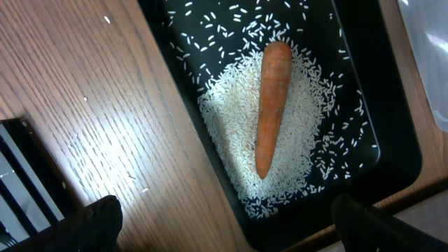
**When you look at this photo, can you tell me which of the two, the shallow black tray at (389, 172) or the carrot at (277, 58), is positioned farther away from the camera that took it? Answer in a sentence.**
Of the shallow black tray at (389, 172) and the carrot at (277, 58), the one with the larger depth is the shallow black tray.

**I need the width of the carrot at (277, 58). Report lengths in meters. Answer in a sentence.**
To fit around the carrot at (277, 58), the fingers should spread 0.022 meters.

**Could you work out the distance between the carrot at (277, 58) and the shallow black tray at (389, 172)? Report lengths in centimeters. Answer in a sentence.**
The vector from the carrot at (277, 58) to the shallow black tray at (389, 172) has a length of 17.5 centimeters.

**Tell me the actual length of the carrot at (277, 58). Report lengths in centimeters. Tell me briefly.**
At its longest, the carrot at (277, 58) measures roughly 12.0 centimeters.

